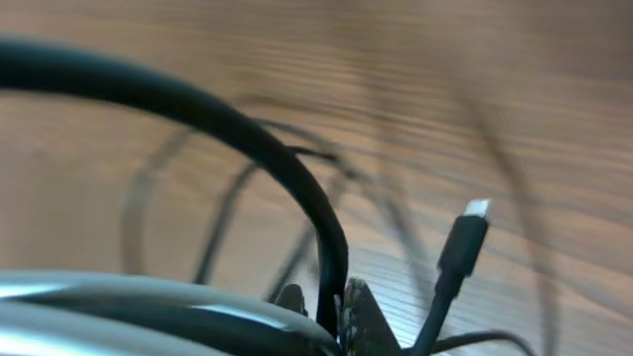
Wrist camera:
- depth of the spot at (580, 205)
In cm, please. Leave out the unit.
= 24.6
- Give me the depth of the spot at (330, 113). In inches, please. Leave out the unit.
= 12.4
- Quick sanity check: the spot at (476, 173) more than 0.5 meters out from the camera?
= no
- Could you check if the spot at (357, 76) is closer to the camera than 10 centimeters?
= no
